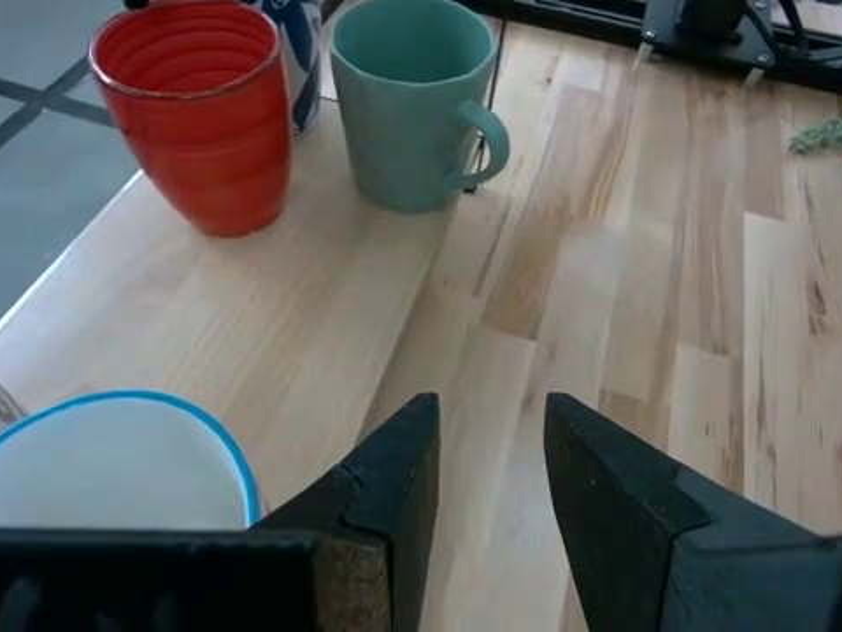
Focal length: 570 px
can u tell if the teal green mug at [411, 44] is left or right of gripper Answer: left
Vertically, in the gripper's view, how far is the red mug at [185, 55] from the jaws' center line? Spell it out. Answer: up: nine centimetres
The red mug at [185, 55], relative to the gripper: left side or right side? Answer: left
Ignoring left-right and up-down, how far ahead of the fingers along the tool axis is the teal green mug at [411, 44]? Spell it out. Answer: twenty-seven centimetres
In the gripper's frame of reference, is the teal green mug at [411, 44] up or down from the jaws' axis, and how much? Spell it out. Answer: up: nine centimetres
What's the remaining forward stroke to the red mug at [185, 55]? Spell it out. Answer: twenty-three centimetres
